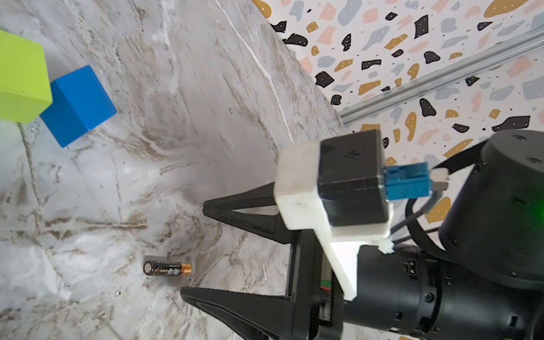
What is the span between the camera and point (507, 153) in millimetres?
190

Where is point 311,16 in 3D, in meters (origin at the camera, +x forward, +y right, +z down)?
(0.680, 0.060, -0.253)

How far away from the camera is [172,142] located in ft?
0.950

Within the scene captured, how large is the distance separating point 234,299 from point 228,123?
0.748 ft

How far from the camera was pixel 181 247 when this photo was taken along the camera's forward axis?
0.263 meters

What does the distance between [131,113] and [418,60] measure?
747 mm

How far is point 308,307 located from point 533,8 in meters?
0.806

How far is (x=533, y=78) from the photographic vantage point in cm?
84.0

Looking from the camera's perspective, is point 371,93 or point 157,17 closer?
point 157,17

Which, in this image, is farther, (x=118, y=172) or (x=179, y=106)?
(x=179, y=106)

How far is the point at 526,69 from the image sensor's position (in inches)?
33.43

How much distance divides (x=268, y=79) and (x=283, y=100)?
47mm

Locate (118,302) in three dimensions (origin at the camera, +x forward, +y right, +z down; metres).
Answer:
(0.193, -0.100, 0.081)

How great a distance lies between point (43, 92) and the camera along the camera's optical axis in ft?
0.524

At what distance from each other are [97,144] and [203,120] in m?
0.141

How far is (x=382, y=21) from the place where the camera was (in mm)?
729

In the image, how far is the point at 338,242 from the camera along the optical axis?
174 mm

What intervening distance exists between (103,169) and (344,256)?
163mm

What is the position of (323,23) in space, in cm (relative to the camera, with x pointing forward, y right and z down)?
(69.8, 8.3, -24.6)

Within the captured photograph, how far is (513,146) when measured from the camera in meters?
0.198

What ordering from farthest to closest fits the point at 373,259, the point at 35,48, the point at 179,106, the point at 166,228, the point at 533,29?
the point at 533,29 → the point at 179,106 → the point at 166,228 → the point at 373,259 → the point at 35,48

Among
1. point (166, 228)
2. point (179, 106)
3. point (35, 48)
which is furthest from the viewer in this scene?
point (179, 106)

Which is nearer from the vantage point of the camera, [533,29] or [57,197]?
[57,197]
